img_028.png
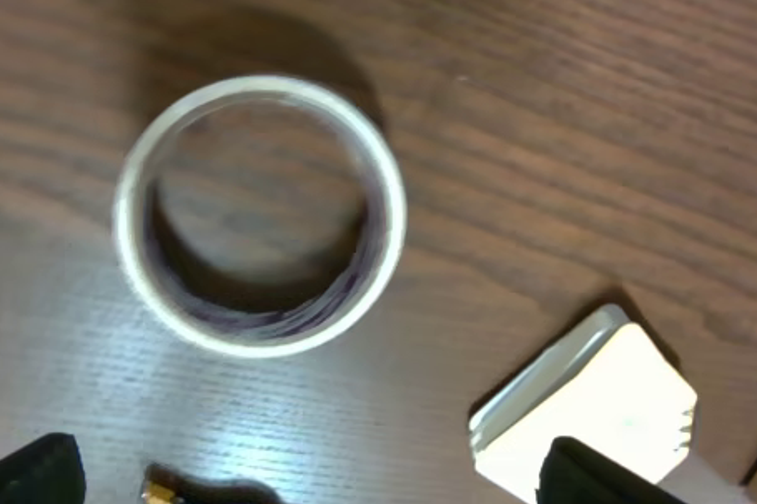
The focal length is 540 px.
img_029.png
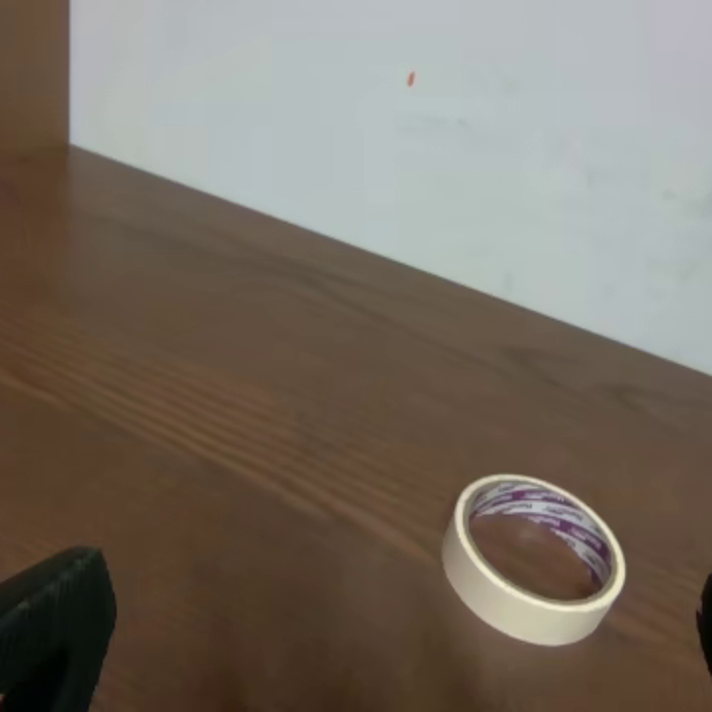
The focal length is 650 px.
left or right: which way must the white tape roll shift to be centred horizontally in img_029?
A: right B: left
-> B
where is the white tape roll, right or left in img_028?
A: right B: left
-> B
